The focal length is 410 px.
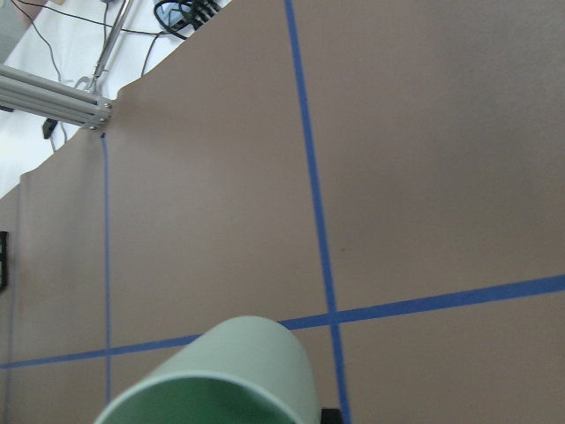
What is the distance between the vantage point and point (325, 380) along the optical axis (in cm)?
36.2

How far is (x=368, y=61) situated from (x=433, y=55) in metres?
0.061

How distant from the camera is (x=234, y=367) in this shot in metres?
0.119

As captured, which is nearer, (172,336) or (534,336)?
(534,336)

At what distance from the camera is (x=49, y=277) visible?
761 mm

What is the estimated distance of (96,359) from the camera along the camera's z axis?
618 millimetres

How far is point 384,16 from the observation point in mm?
369

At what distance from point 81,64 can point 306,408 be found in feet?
3.900

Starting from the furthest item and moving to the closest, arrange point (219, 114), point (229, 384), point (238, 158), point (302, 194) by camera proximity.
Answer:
1. point (219, 114)
2. point (238, 158)
3. point (302, 194)
4. point (229, 384)

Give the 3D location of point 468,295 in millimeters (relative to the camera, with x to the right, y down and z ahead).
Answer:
(135, 62, 296)

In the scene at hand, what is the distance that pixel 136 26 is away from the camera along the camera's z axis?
880 millimetres

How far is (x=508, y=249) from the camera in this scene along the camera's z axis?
283mm

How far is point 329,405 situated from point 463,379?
0.395 feet

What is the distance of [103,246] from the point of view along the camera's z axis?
2.116 ft

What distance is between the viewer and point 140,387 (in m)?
0.125

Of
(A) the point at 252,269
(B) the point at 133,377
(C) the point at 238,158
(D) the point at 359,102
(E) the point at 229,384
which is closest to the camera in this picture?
(E) the point at 229,384

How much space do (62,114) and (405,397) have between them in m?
0.629

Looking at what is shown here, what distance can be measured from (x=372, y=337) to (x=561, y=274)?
0.479ft

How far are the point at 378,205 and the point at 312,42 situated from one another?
7.43 inches

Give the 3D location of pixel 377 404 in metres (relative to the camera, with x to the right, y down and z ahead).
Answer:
(0.077, 0.157, 0.329)

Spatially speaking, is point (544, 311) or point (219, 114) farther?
point (219, 114)

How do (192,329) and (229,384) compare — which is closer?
(229,384)

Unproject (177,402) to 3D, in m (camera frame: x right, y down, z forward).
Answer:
(-0.040, 0.073, 0.155)
